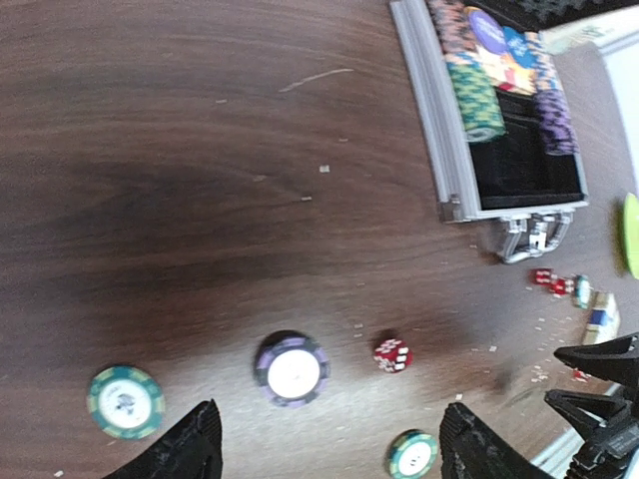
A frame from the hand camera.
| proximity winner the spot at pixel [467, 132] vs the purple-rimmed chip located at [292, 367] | The purple-rimmed chip located at [292, 367]. |
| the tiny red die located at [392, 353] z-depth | 0.189 m. |
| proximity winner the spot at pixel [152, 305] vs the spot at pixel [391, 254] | The spot at pixel [152, 305]. |
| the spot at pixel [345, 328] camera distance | 0.191 m. |
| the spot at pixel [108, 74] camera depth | 0.141 m. |
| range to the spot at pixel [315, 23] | 0.197 m. |
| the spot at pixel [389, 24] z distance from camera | 0.225 m. |
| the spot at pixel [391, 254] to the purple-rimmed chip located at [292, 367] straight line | 0.092 m. |
